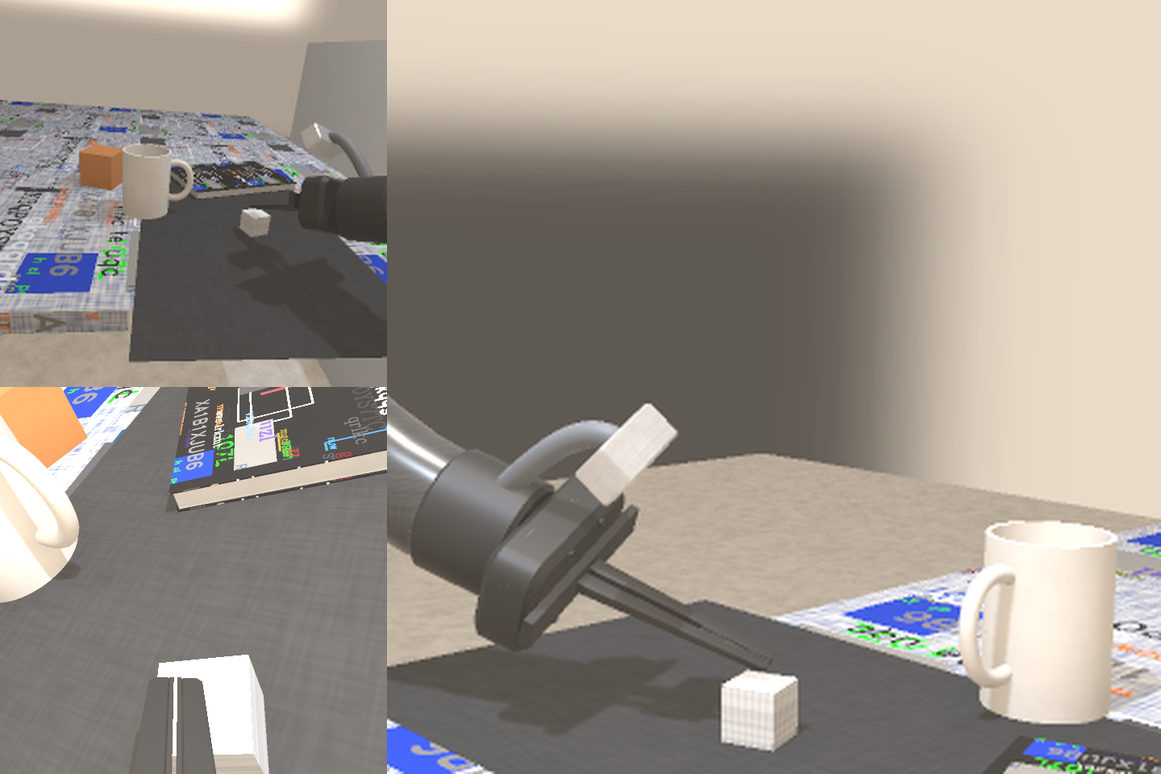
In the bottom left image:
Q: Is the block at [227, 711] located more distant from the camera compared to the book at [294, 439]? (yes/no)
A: No
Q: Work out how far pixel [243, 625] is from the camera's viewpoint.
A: The camera is 16.8 cm from pixel [243, 625].
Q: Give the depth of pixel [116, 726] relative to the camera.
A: Pixel [116, 726] sits about 15.4 cm away.
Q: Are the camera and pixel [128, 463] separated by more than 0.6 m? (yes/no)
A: No
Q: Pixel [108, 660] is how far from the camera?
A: 17.5 cm, roughly.
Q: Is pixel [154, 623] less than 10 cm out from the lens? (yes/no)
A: No
